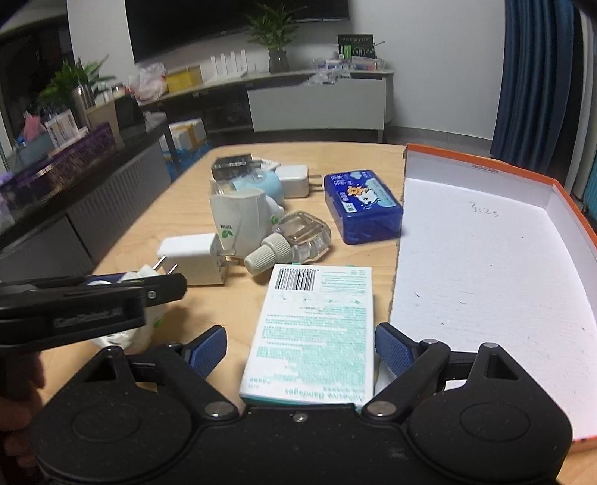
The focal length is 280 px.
<question>What's the camera's distance to the point at [307, 321]? Report lengths in cm. Use a full sentence.</question>
<answer>The point at [307, 321] lies at roughly 15cm from the camera.</answer>
<question>Estimate how far the point at [307, 321] lies from the point at [250, 71] in the physical scene. Report lengths in cm. Use a full sentence.</question>
<answer>A straight line from the point at [250, 71] to the point at [307, 321] would be 158cm long.</answer>
<question>What depth would a depth sensor at the camera report for the point at [174, 314]? Report lengths in cm. Use a full sentence.</question>
<answer>The estimated depth of the point at [174, 314] from the camera is 19cm.</answer>
<question>What distance is the point at [402, 241] from the camera at? Report lengths in cm. Use a full sentence.</question>
<answer>Seen from the camera, the point at [402, 241] lies at a depth of 24cm.</answer>
<question>Out of the point at [250, 71] and the point at [428, 236], which one is the farther away? Use a full sentence.</question>
<answer>As for the point at [250, 71] and the point at [428, 236], the farther away is the point at [250, 71].</answer>
<question>Camera-to-point at [203, 224] range? Report lengths in cm. Use a full sentence.</question>
<answer>Along the camera's viewing axis, the point at [203, 224] is 29cm out.</answer>
